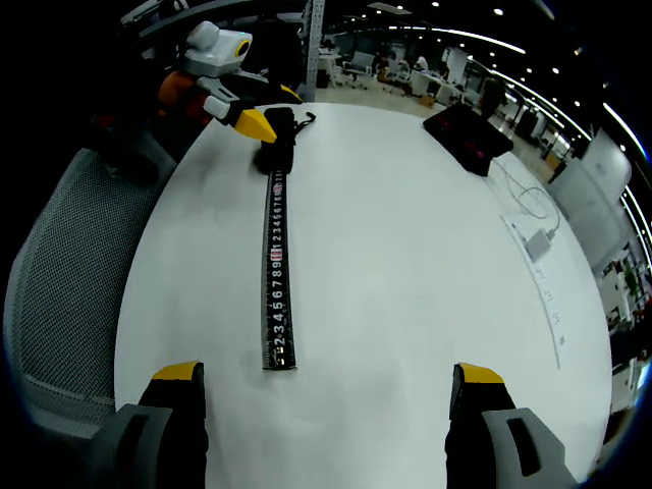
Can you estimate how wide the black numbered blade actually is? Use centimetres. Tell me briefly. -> Something like 2.4 cm.
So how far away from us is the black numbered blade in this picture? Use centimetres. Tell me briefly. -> Depth: 16.7 cm.
